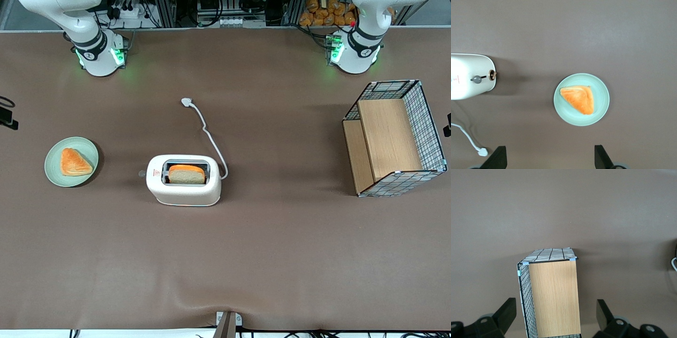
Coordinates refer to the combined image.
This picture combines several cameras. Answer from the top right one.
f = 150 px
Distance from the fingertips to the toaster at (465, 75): 38.1cm.
